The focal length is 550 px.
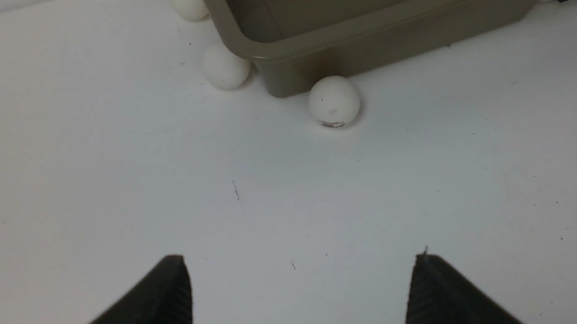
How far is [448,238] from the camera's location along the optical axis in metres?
0.391

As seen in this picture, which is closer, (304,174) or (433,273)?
(433,273)

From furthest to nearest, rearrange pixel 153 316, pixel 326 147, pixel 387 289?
pixel 326 147 → pixel 387 289 → pixel 153 316

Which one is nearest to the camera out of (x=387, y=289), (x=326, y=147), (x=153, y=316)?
(x=153, y=316)

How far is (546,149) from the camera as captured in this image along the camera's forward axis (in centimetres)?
43.1

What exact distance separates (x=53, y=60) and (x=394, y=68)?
0.982 feet

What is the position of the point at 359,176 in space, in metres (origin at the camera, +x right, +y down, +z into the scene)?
(0.054, 0.011, 0.419)

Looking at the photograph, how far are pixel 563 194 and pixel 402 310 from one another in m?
0.154

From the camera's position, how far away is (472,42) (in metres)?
0.492

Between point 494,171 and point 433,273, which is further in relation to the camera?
point 494,171

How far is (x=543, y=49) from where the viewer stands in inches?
19.19

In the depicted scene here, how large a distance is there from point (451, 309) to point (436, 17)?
361 millimetres

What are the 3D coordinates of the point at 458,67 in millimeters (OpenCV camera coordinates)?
(146, -82, 477)

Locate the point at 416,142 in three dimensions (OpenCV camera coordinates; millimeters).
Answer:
(101, -15, 435)

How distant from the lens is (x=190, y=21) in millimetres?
514

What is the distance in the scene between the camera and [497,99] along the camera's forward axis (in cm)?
45.8

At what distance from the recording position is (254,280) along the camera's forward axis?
0.376 m

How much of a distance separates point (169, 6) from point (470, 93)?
287 millimetres

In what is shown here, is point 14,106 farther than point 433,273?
Yes

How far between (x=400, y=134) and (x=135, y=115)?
0.709ft

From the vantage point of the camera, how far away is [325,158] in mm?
428

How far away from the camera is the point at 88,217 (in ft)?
1.327

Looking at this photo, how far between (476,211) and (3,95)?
0.393 m
